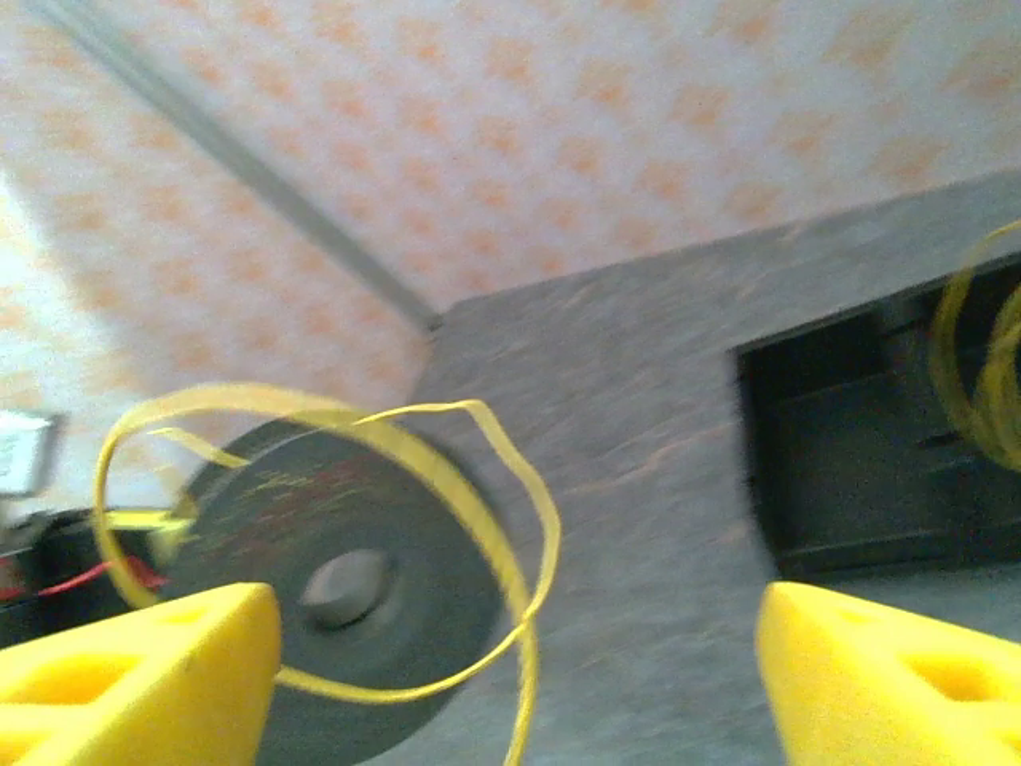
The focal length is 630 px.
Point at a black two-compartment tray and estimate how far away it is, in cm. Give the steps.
Pixel: (863, 477)
Opposite edges: (828, 318), (912, 567)
Size in pixels = sqrt((912 - 828)**2 + (567 - 318)**2) = 263 px
True size ~ 17.9 cm
Distance = focal length * true size / size in pixels = 630 * 17.9 / 263 = 42.9 cm
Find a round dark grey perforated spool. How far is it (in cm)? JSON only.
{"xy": [313, 498], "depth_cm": 32.8}
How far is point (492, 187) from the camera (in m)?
0.76
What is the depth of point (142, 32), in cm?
73.2
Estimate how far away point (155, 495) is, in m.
0.75
